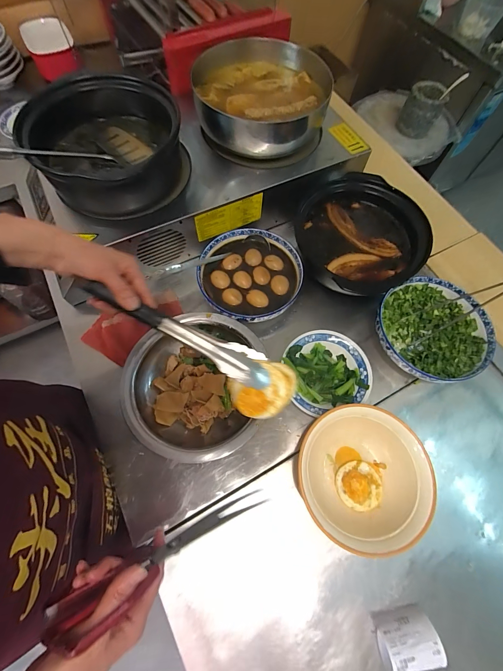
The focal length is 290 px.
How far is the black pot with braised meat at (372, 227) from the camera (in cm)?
64.2
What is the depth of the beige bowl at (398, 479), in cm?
47.9
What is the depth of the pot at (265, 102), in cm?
64.6
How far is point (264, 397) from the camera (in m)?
0.401
